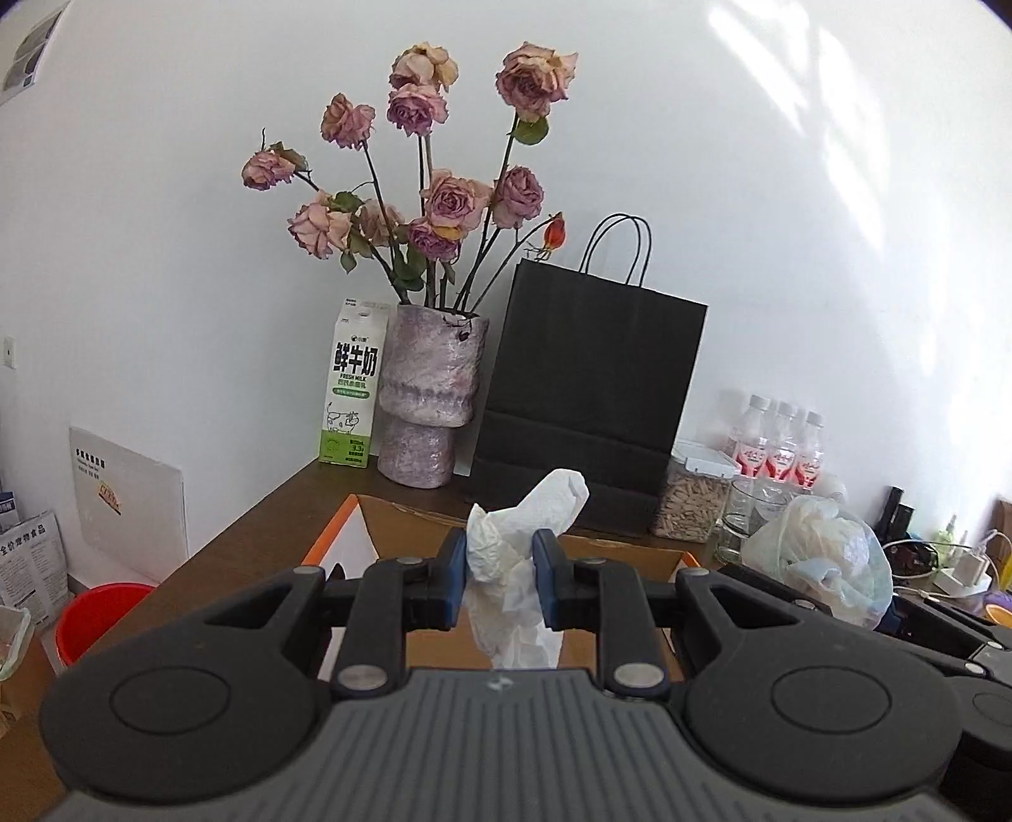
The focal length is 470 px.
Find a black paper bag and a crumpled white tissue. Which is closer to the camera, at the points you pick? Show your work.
Black paper bag: at (589, 399), depth ≈ 60.5 cm
Crumpled white tissue: at (522, 544), depth ≈ 14.8 cm
Depths: 14.8 < 60.5
Closer: crumpled white tissue
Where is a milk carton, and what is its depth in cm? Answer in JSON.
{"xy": [351, 386], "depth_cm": 63.0}
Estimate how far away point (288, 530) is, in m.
0.457
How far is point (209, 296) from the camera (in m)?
0.710
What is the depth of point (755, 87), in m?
0.571
